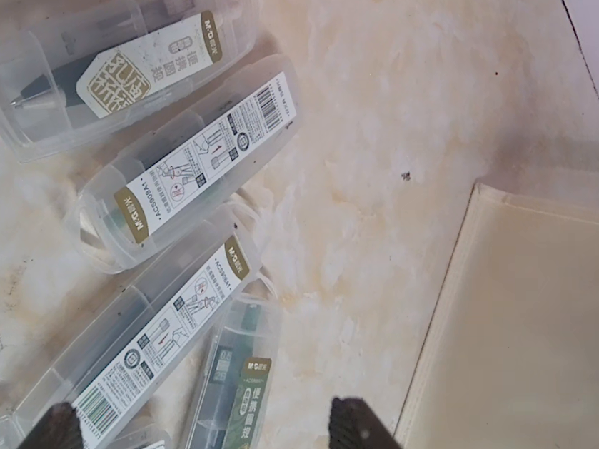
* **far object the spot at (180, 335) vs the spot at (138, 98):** the spot at (180, 335)
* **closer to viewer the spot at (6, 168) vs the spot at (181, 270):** the spot at (6, 168)
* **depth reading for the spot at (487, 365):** 427 mm
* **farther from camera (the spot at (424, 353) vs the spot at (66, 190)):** the spot at (424, 353)
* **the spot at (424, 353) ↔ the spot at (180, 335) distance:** 277 mm
